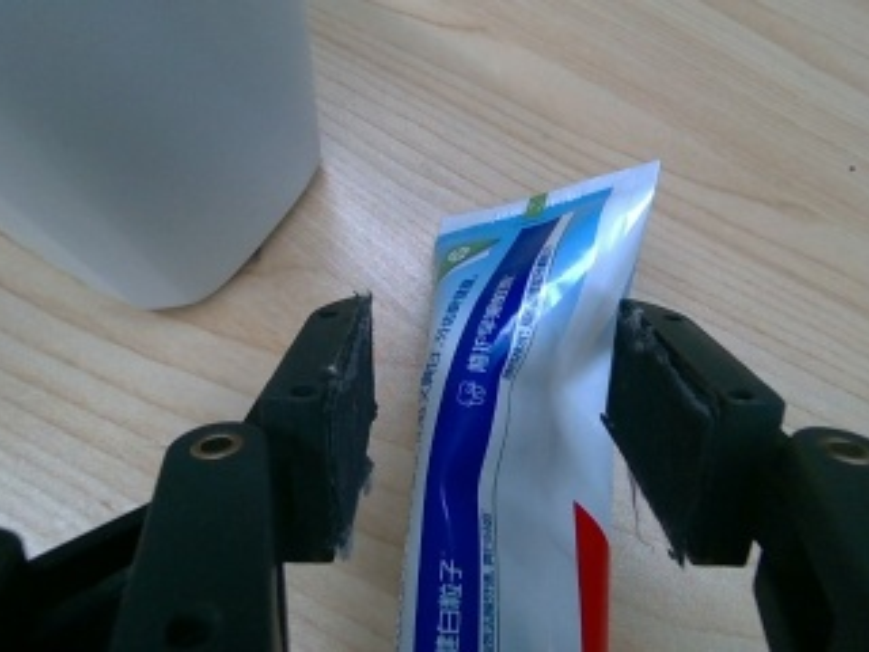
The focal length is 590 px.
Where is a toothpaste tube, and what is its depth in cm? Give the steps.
Location: (536, 259)
Edge pixels: (422, 395), (598, 414)
Span in pixels = sqrt((598 - 422)^2 + (414 - 395)^2) = 177 px
Real span ≈ 3.6 cm
Distance = focal length * real span / span in pixels = 590 * 3.6 / 177 = 12.0 cm
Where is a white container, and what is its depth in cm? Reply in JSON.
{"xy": [107, 120], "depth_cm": 8.5}
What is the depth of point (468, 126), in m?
0.172
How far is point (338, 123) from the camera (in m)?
0.168
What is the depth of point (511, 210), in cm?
14.6
